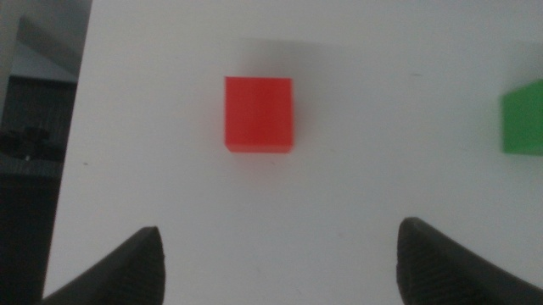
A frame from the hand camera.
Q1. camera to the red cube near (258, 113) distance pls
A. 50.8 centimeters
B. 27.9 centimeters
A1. B

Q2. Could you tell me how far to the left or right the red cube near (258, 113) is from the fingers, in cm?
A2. 1.3 centimeters to the left

